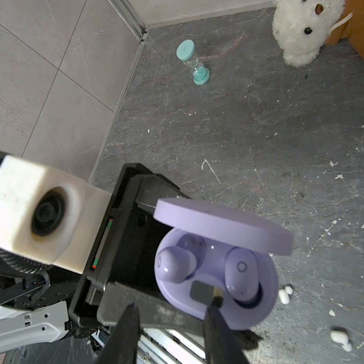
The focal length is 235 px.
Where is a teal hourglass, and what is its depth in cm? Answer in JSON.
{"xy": [193, 63], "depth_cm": 55.6}
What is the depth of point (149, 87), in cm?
70.7
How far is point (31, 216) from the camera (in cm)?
8.5
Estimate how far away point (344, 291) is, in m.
0.358
